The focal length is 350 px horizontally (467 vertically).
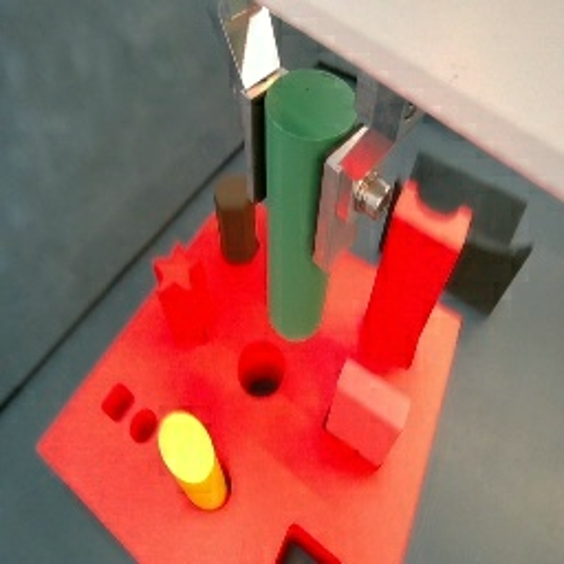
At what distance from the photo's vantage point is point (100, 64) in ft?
1.145

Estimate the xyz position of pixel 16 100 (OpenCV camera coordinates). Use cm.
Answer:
(-23.1, -12.4, 30.5)

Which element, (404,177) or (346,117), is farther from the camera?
(404,177)

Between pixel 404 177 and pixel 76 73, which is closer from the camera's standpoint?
pixel 76 73

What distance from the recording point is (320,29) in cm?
6.8

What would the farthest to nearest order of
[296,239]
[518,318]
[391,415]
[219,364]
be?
1. [518,318]
2. [219,364]
3. [391,415]
4. [296,239]

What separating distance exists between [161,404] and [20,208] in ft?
0.638

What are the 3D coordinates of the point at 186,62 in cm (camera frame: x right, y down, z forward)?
(-10.6, -19.8, 40.9)

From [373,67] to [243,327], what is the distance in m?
0.221

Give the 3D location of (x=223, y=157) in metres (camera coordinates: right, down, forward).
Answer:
(-0.065, -0.121, 0.437)

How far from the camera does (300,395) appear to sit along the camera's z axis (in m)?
0.247

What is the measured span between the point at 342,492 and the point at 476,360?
180 mm

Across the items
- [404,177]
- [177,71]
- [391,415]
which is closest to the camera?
[391,415]

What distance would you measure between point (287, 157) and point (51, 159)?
0.298 m

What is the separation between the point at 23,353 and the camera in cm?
30.2

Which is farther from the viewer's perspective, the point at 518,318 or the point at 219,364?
the point at 518,318

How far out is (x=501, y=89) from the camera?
0.180 feet

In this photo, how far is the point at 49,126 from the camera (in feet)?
1.050

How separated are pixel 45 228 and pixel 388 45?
1.127 feet

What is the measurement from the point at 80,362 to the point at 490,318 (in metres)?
0.392

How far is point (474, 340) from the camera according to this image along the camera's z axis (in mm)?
325

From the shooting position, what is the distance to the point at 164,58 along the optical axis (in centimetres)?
39.1

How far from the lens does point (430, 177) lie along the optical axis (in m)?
0.396
